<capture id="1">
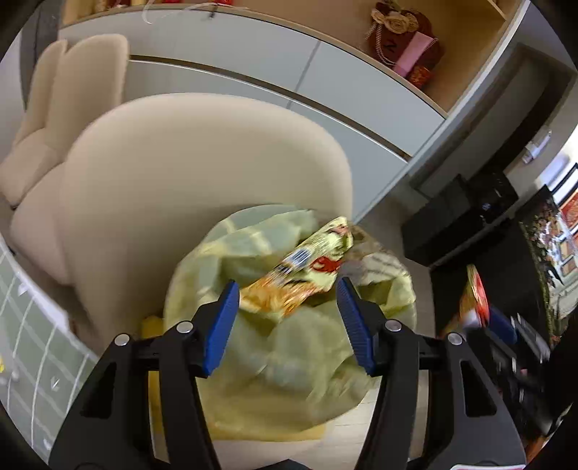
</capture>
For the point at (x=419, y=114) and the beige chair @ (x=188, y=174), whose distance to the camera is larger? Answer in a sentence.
The point at (x=419, y=114) is further away.
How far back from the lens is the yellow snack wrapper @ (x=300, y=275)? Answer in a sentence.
I'd say 0.18 metres.
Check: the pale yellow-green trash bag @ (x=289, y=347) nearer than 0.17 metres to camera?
yep
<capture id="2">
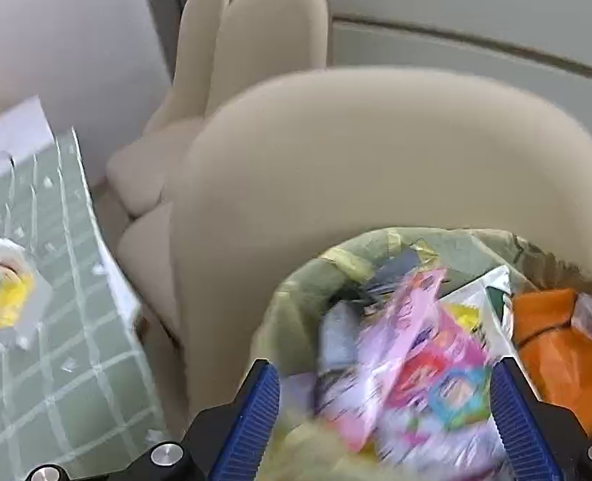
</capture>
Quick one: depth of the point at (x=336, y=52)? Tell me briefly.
Somewhere near 0.99 metres.
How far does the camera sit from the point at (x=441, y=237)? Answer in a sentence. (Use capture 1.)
It's roughly 1.29 metres from the lens.
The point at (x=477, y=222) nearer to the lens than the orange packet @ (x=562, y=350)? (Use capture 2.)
nope
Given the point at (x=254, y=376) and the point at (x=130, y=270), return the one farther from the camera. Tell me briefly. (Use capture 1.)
The point at (x=130, y=270).
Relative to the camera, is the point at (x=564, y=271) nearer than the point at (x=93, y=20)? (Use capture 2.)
yep
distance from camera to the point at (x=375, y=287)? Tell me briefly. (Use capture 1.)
Roughly 0.22 metres.
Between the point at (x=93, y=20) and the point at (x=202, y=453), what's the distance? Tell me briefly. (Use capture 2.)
Around 2.30 metres, point to point.
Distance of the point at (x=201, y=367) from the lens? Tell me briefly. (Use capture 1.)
Depth: 0.06 metres.
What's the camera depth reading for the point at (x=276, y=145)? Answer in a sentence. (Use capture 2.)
It's 0.33 metres away.
